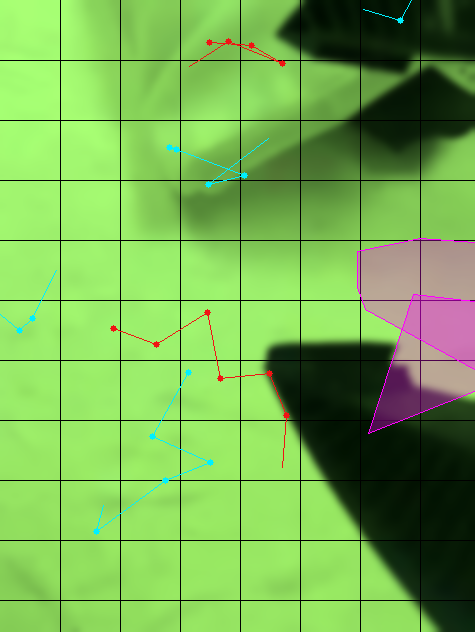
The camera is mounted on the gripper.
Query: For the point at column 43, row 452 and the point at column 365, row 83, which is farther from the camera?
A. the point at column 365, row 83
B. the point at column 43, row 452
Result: B. the point at column 43, row 452
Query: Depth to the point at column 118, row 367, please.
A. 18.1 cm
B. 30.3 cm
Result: B. 30.3 cm
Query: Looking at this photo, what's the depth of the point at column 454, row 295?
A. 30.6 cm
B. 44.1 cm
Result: A. 30.6 cm
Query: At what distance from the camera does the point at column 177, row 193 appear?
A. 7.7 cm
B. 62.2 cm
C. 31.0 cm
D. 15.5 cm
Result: C. 31.0 cm
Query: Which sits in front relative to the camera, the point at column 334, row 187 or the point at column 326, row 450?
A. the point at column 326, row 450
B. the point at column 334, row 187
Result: A. the point at column 326, row 450
